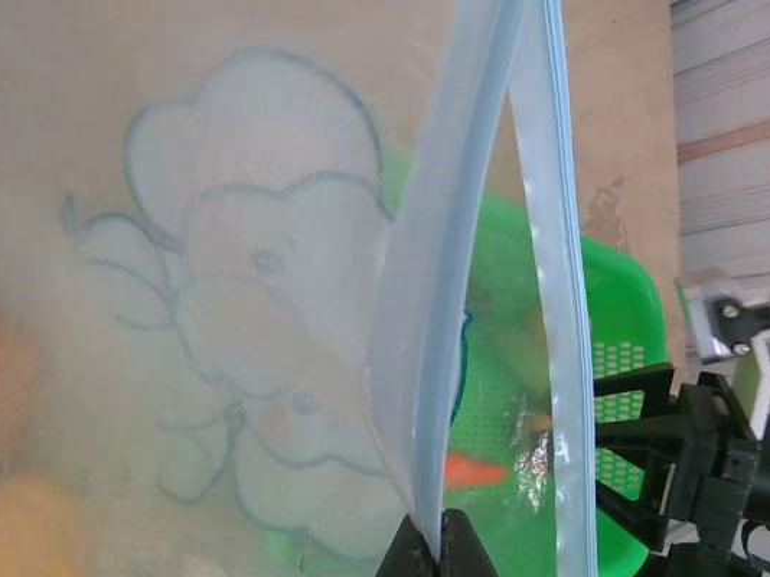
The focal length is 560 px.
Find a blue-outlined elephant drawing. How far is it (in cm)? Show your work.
Pixel: (244, 270)
Endpoints: (220, 65), (239, 501)
Size in the image = sqrt((239 - 220)^2 + (501 - 65)^2) = 436 px
True size: about 26.1 cm
Depth = focal length * true size / size in the image = 560 * 26.1 / 436 = 33.5 cm
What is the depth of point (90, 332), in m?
0.293
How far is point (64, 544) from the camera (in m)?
0.279
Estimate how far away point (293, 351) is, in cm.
34.5
